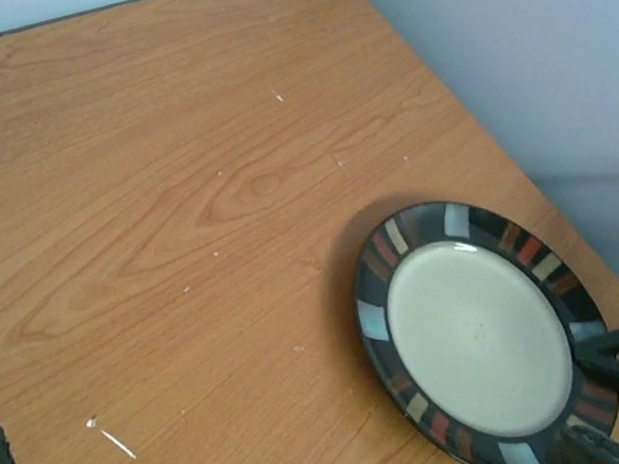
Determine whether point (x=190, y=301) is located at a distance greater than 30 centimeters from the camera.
Yes

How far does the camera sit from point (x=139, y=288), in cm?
34.8 centimeters

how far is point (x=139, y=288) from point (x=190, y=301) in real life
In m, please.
0.033 meters

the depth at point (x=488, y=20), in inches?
24.5 inches

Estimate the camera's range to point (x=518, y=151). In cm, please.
66.0 centimeters

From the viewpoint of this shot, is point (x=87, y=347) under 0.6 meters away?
Yes

